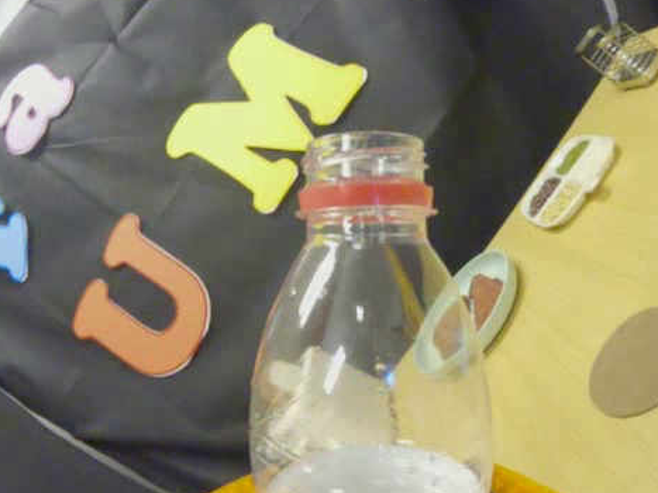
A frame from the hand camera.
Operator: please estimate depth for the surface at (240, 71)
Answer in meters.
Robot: Roughly 0.858 m.
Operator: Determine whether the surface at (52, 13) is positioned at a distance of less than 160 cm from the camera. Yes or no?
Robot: yes
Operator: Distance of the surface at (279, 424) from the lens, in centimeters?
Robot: Somewhere near 9.0 cm.
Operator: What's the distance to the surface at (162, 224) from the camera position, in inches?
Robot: 34.9 in, roughly.
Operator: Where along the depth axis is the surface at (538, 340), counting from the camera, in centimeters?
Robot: 48.8 cm from the camera.
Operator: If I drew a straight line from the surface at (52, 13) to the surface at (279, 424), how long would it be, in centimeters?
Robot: Approximately 132.6 cm.
